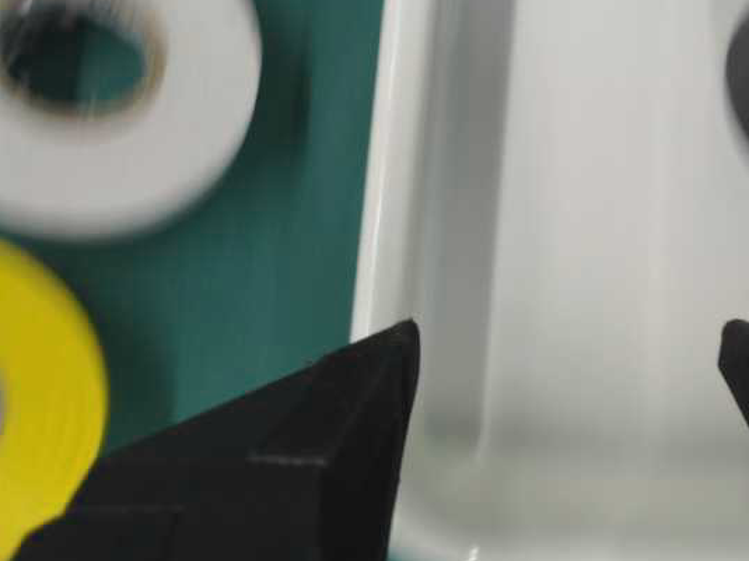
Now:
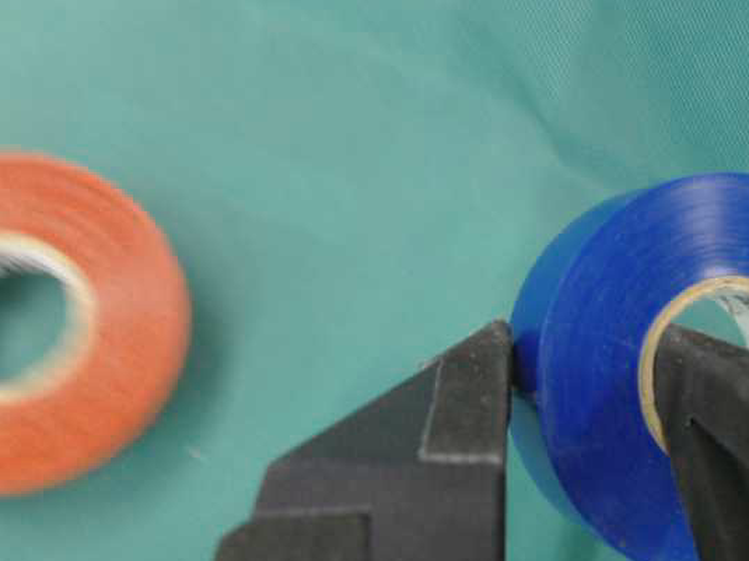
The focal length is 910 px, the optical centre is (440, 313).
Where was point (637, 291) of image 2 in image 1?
out of view
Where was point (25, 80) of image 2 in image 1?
out of view
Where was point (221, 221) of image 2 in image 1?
out of view
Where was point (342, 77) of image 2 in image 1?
out of view
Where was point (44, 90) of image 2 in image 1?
out of view
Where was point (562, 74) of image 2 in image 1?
out of view
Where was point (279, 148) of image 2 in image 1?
out of view
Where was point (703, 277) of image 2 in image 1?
out of view
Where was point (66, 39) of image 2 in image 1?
out of view
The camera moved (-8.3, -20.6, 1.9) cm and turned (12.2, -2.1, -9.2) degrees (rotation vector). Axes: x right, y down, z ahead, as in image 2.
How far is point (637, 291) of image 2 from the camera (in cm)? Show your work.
Same point in image 1: out of view, so can't triangulate
Depth ≈ 15.6 cm
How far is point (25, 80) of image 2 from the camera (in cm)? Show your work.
Same point in image 1: out of view, so can't triangulate
Depth ≈ 22.4 cm
